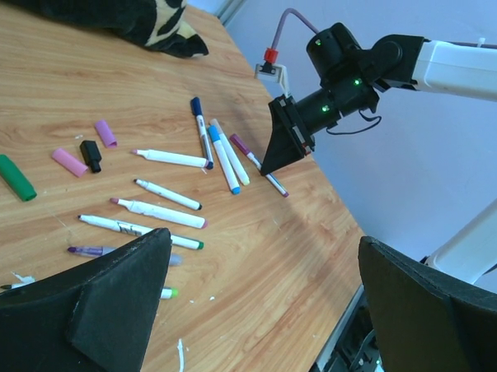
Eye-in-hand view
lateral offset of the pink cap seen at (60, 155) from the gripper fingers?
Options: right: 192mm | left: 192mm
left: 192mm
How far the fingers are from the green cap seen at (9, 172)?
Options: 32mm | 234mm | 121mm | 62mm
234mm
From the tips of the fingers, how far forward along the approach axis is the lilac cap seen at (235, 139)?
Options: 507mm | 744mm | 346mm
346mm
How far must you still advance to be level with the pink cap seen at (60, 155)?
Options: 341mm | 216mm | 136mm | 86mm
136mm
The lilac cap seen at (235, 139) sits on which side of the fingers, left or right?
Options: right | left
left
